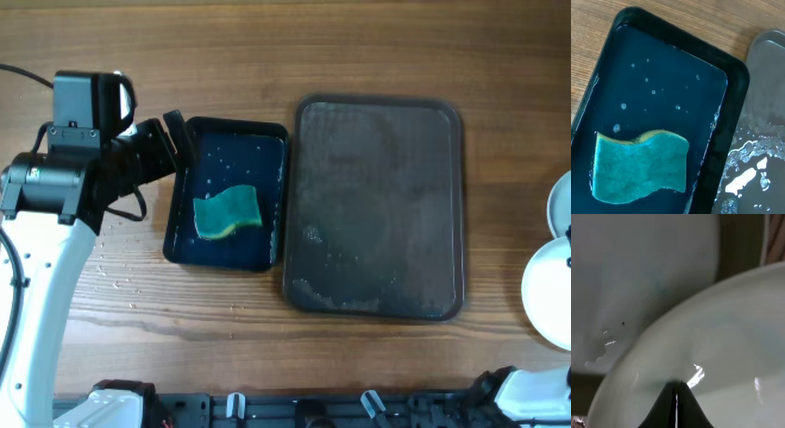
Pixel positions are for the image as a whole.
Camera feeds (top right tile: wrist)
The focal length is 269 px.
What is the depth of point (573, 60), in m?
0.311
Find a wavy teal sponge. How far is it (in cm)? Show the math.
Position in the image: (636, 164)
Opposite edges: (593, 168), (686, 165)
Size in pixels = √((686 − 593)² + (168 − 165)²) = 93 px
Actual size ≈ 10.7 cm
Depth = focal length × actual size ÷ size in pixels = 269 × 10.7 ÷ 93 = 30.9 cm
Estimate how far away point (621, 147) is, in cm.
29.0
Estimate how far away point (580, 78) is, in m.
0.313
